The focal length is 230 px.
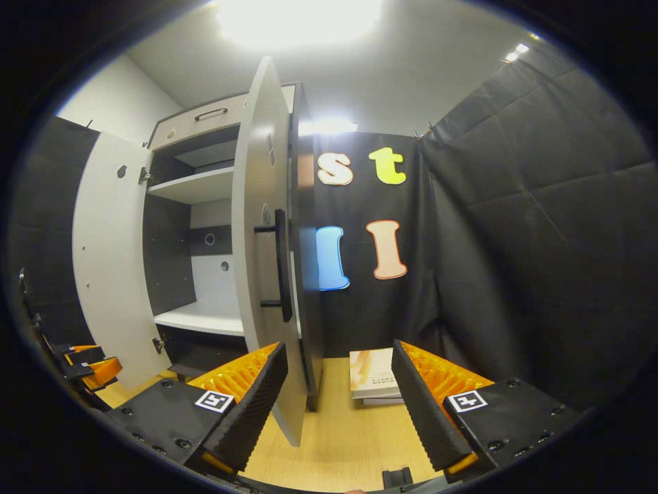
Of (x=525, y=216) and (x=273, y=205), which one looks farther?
(x=525, y=216)

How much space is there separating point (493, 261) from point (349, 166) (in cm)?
82.9

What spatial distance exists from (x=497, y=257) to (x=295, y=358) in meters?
0.749

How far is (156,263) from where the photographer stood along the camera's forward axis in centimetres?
55.6

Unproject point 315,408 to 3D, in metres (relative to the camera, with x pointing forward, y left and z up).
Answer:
(0.518, 0.053, -0.585)

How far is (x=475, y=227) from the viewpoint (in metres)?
0.737

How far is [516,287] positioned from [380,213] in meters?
0.708

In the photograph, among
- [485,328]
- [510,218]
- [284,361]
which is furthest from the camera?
[485,328]

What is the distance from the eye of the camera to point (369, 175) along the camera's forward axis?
105.1cm

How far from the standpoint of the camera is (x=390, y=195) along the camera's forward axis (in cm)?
104.4

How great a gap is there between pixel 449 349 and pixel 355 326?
0.495 metres

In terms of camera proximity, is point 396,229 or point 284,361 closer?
point 284,361

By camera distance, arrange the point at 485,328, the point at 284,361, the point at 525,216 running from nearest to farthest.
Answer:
the point at 284,361, the point at 525,216, the point at 485,328

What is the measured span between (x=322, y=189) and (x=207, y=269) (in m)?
0.639

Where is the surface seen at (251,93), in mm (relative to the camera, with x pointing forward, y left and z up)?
(218, 111, 241)

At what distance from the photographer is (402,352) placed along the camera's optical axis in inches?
4.82

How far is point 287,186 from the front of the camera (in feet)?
1.486

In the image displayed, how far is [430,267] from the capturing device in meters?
0.997

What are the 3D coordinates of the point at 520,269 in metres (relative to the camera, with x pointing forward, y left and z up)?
(0.504, -0.622, -0.080)

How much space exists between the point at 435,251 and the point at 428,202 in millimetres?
299

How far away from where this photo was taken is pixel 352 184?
3.359 ft

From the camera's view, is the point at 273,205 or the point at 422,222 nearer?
the point at 273,205

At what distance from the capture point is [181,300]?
2.200ft
